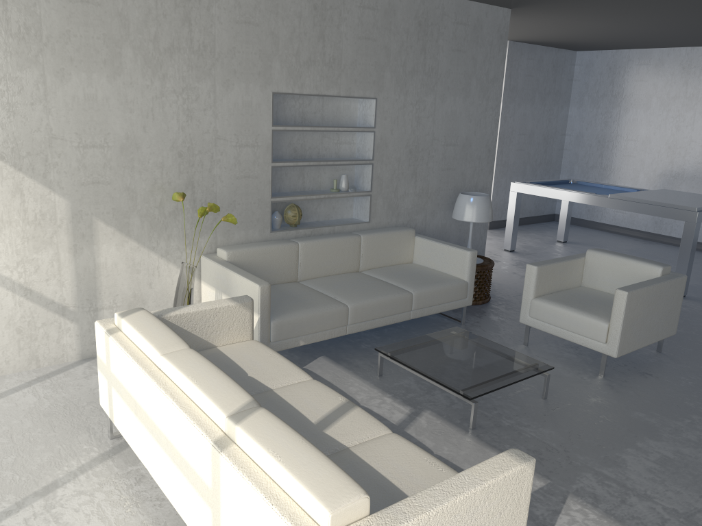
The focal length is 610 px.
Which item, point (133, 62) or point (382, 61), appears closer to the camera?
point (133, 62)

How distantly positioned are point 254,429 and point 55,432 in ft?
5.39

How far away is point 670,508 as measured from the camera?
2626 millimetres

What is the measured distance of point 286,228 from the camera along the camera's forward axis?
4580mm

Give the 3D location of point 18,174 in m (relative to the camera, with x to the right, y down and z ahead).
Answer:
(-1.83, -0.49, 3.34)

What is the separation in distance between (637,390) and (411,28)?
3105 millimetres

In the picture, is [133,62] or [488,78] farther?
[488,78]

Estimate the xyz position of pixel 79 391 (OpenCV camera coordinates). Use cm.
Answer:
(-151, 72, 339)

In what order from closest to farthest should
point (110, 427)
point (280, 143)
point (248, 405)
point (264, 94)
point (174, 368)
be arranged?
point (248, 405) < point (174, 368) < point (110, 427) < point (264, 94) < point (280, 143)

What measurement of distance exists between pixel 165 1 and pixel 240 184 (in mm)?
1214

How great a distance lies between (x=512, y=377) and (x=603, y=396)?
2.23 ft

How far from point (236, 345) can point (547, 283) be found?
232 cm

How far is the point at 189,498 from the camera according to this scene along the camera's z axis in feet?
6.86

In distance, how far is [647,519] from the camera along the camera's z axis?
2.55m

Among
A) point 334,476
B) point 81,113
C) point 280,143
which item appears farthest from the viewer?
point 280,143

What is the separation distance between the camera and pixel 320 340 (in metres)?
3.86

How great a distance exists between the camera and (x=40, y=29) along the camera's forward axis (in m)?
3.25

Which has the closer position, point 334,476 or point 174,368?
point 334,476

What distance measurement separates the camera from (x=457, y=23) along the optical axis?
506cm

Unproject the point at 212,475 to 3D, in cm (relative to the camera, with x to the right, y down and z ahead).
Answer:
(-43, 67, 190)

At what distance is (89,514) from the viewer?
241 centimetres

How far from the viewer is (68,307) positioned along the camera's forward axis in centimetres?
367

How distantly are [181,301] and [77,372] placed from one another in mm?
757
